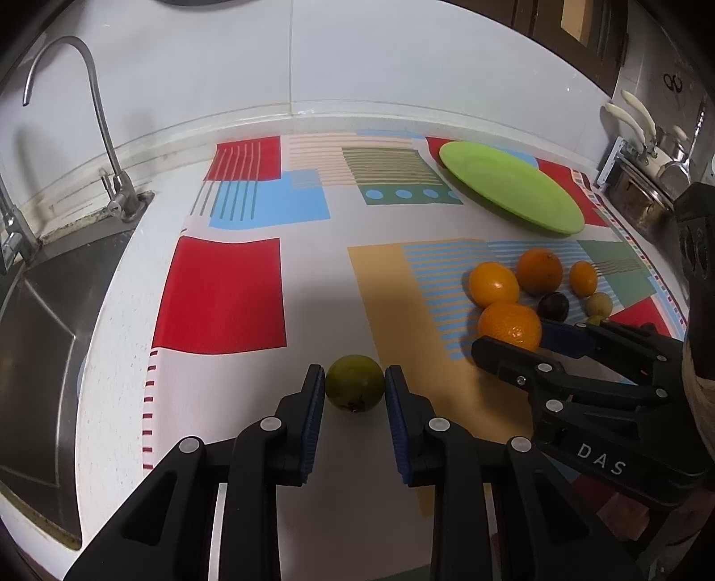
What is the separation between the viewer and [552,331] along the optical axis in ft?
0.443

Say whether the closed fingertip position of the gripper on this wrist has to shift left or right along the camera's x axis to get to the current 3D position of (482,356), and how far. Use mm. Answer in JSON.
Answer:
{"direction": "right", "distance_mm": 69}

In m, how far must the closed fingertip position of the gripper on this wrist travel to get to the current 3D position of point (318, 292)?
0.064

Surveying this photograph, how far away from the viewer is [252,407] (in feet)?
0.408

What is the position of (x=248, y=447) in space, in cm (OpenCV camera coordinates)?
(-2.9, 4.0, 6.4)

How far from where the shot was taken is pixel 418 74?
271mm

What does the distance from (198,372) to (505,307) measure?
6.84 inches

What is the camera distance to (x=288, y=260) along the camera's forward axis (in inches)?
7.40

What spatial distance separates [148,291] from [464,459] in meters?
0.217

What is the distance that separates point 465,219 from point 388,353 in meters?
0.164

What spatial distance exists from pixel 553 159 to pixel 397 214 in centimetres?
44.4

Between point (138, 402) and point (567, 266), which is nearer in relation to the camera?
point (138, 402)

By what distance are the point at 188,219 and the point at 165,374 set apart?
0.450 ft

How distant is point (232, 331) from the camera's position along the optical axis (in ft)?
0.486

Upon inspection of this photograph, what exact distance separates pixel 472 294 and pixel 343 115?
293 mm

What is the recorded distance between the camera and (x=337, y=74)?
10.22 inches

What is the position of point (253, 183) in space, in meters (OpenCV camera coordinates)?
(-0.103, -0.123, 0.249)

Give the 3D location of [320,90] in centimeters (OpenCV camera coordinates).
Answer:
(-4.4, -27.5, 27.5)

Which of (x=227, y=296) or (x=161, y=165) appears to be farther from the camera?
(x=161, y=165)

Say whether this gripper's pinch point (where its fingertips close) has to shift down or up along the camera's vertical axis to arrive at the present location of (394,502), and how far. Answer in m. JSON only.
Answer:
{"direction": "down", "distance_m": 0.058}

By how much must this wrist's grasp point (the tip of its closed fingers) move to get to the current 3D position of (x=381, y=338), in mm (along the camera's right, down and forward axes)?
(16, -15, 26)

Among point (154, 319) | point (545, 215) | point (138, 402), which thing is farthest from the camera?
point (545, 215)

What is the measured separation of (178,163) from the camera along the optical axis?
285 millimetres

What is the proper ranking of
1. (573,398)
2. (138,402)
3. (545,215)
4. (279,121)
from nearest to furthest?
(573,398) < (138,402) < (545,215) < (279,121)

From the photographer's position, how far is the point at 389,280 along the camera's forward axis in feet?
0.603

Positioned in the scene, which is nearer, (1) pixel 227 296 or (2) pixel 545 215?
(1) pixel 227 296

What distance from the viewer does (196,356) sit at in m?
0.134
